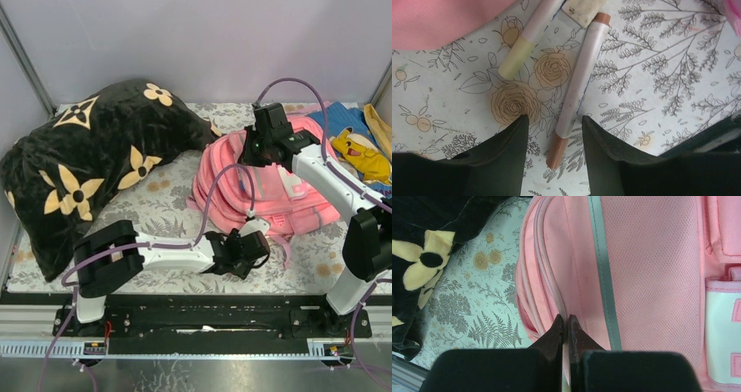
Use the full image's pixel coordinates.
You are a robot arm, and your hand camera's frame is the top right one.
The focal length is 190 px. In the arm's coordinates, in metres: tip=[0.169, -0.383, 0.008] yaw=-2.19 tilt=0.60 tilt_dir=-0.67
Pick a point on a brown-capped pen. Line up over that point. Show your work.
Brown-capped pen: at (578, 85)
Going straight down, the gripper lands at: (556, 119)
Gap right in the picture: about 0.017 m
Gap up in the picture: about 0.028 m
Picture right, in the arm's axes = (cos(yaw), sin(yaw)) = (cos(-2.19), sin(-2.19)) = (-0.580, -0.814)
Picture up, in the arm's axes = (-sin(yaw), cos(yaw)) = (0.814, -0.580)
Move = gap right * picture right + gap up * picture up = 0.017 * (-0.580, -0.814) + 0.028 * (0.814, -0.580) = (0.013, -0.030) m
New position = tip + move = (0.169, -0.383) + (0.013, -0.030) = (0.182, -0.413) m
Length of the move = sqrt(0.013^2 + (-0.030)^2) = 0.033 m
Lined up already (within 0.02 m)? 0.033 >= 0.02, so no
